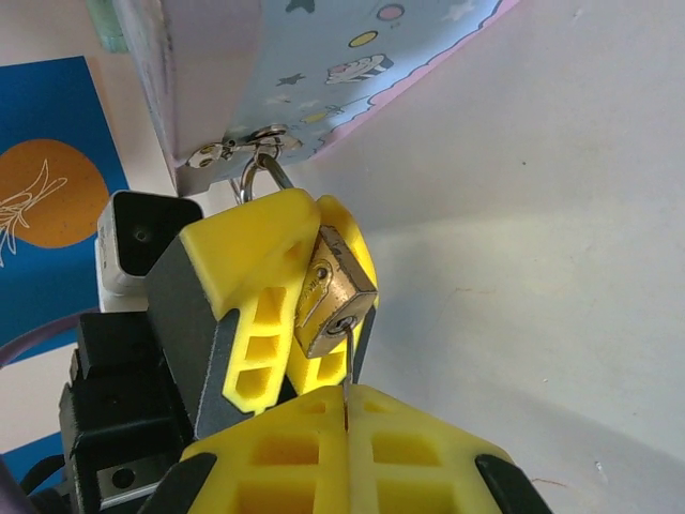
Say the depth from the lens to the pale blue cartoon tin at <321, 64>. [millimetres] 90 millimetres.
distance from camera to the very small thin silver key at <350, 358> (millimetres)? Maybe 131 millimetres.
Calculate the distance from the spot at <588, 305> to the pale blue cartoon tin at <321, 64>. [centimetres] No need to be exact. approx 8 centimetres
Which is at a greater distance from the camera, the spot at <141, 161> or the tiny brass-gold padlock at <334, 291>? The more distant is the spot at <141, 161>.
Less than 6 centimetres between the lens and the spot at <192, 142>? no
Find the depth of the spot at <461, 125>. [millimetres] Maybe 114 millimetres.
